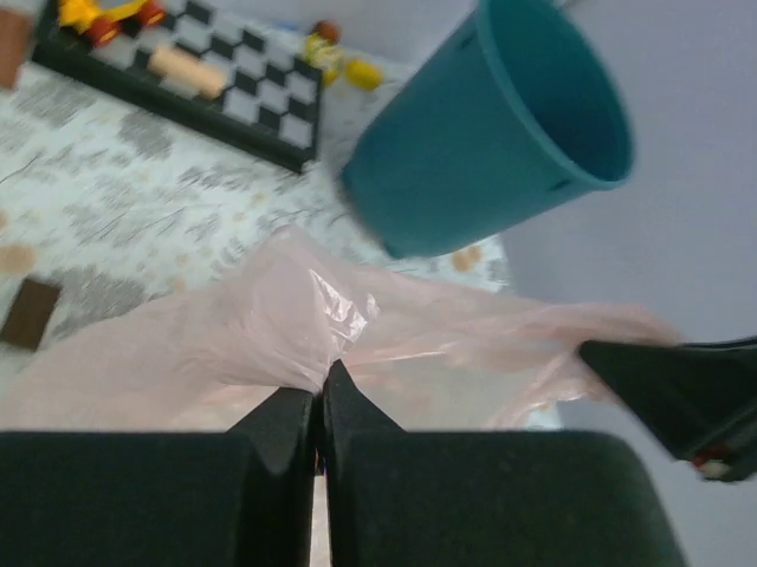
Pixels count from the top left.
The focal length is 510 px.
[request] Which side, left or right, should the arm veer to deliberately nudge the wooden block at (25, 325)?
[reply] left
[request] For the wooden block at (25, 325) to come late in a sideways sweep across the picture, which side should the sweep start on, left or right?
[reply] right
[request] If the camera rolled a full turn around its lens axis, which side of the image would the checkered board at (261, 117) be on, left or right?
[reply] left
